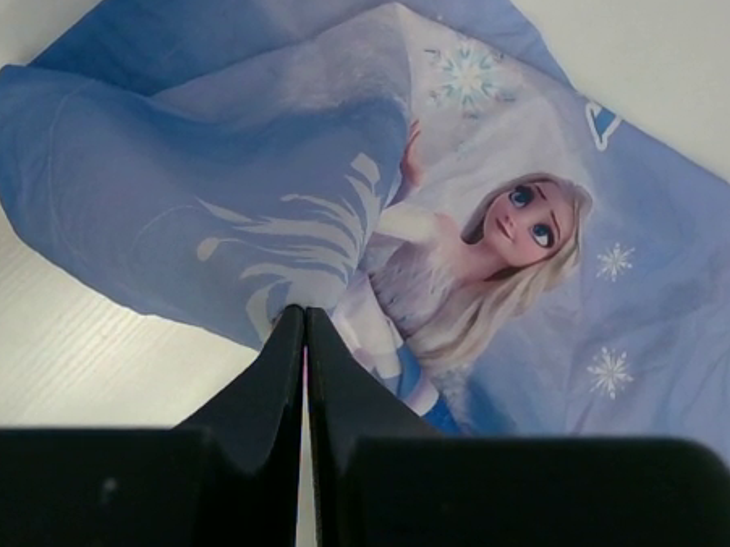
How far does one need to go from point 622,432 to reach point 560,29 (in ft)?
1.090

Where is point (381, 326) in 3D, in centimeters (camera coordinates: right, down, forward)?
(1.1, 3.6, 44.8)

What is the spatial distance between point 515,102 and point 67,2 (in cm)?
30.9

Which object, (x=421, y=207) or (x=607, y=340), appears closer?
(x=421, y=207)

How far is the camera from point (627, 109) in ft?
1.654

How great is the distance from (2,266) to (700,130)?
0.533 m

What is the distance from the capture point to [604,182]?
49.9 centimetres

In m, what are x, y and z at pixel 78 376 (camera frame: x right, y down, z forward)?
(-0.190, 0.068, 0.409)

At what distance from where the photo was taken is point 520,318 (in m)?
0.493

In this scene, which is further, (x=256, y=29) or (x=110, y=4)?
(x=256, y=29)

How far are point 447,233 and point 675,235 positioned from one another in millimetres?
204

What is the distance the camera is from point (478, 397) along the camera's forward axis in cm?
48.1

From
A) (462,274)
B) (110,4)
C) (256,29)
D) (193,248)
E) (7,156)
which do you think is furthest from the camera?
(462,274)

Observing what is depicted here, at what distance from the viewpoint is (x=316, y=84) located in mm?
363

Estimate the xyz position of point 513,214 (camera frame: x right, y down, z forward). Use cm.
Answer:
(11.0, -4.4, 48.2)

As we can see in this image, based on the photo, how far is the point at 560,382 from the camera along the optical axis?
1.685 feet

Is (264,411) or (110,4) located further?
(110,4)

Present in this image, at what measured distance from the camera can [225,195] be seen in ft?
0.799

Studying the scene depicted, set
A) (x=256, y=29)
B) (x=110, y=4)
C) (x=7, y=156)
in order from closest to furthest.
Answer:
(x=7, y=156) < (x=110, y=4) < (x=256, y=29)

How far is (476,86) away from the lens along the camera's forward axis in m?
0.454

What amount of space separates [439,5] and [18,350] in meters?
0.365

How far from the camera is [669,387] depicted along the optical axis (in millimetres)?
567

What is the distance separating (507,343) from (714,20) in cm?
30.9
